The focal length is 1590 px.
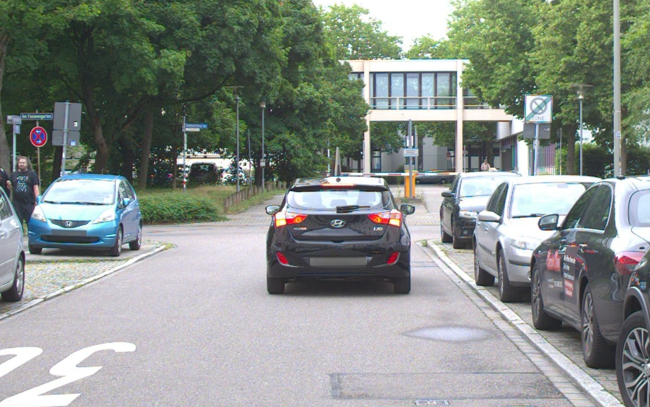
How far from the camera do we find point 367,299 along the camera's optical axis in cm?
1876

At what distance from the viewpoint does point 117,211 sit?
97.4 ft

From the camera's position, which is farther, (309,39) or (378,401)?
(309,39)

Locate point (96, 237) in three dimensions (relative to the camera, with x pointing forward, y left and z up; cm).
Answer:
(2942, 422, -62)

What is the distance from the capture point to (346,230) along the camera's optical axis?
18.7 m

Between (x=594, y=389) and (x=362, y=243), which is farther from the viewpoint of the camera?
(x=362, y=243)

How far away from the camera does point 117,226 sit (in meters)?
29.4

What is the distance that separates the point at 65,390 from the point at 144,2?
121 feet

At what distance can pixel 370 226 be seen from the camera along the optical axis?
61.7ft

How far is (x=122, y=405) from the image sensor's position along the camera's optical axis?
1046cm

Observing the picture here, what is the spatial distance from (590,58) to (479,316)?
50318 mm

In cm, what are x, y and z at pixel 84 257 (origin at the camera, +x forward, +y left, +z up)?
(2847, 430, -96)

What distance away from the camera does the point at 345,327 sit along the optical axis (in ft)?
50.6

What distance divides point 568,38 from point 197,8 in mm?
20447

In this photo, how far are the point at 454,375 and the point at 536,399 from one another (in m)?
1.37

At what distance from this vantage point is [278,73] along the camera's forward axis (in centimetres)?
5401

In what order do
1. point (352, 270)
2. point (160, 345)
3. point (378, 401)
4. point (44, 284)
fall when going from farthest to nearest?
point (44, 284) > point (352, 270) > point (160, 345) > point (378, 401)

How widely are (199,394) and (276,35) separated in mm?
43667

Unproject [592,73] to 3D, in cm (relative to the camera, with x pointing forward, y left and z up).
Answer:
(6558, -1107, 533)

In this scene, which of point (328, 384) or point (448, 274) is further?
point (448, 274)

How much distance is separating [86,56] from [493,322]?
127 feet

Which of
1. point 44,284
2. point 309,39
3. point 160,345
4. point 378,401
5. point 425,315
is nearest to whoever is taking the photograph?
point 378,401

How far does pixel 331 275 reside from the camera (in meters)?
18.7
